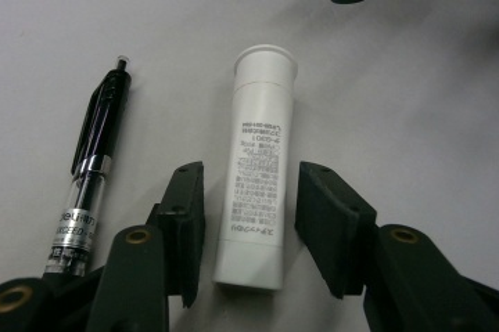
right or left: to end up in the horizontal centre of the frame, which way does the pen at (92, 162) move?
right
Horizontally in the photo, is the path from the pen at (92, 162) to the small white tube at (248, 264) to the right or to the left?
right
is the small white tube at (248, 264) narrow enough for a gripper opening of 4cm? Yes or no?
yes
To get to the pen at (92, 162), does the small white tube at (248, 264) need to travel up or down in the frame?
up
